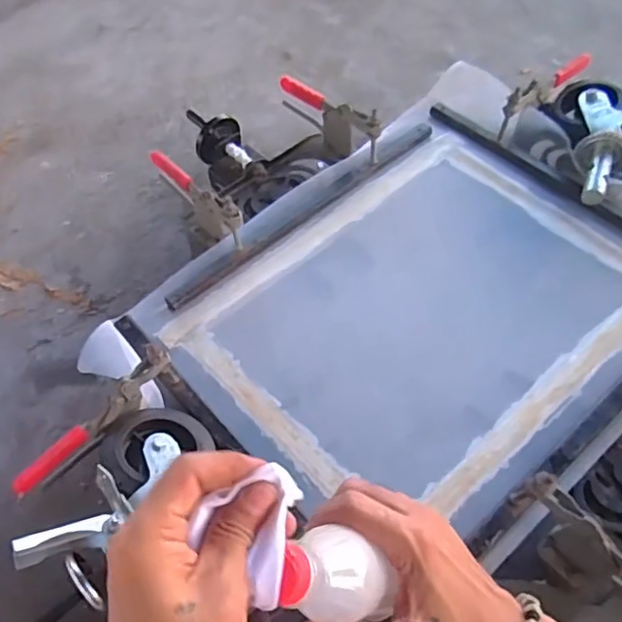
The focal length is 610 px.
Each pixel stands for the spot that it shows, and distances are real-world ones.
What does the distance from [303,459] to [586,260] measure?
1.965ft

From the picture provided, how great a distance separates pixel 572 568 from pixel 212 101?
1.178 meters

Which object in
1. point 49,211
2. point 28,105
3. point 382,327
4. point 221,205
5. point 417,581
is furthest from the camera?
point 28,105

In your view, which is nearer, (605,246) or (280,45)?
(605,246)

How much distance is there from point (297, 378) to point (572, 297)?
47.8 cm

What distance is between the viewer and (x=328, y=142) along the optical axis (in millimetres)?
1197

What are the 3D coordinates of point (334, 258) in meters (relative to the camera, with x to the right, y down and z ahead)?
(0.040, -0.092, 1.113)

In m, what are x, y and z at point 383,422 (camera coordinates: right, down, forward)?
(0.117, 0.184, 0.987)

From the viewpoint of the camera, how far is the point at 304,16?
5.185 feet

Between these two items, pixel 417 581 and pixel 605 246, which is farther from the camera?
pixel 605 246

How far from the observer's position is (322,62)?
5.060ft

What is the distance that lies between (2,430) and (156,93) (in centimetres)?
87.0

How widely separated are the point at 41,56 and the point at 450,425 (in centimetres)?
135.4

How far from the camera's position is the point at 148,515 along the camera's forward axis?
0.902 feet

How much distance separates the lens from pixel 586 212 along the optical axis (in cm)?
108.1

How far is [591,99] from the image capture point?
1.154 meters

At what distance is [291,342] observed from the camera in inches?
42.84

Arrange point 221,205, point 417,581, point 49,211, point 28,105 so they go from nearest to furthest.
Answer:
point 417,581 < point 221,205 < point 49,211 < point 28,105

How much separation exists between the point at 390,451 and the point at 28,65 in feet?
4.315

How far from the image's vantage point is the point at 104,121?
1402 mm

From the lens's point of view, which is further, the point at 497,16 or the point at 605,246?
the point at 497,16

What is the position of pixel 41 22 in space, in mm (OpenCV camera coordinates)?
(-716, -759, 1624)

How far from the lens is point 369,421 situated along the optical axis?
992 mm
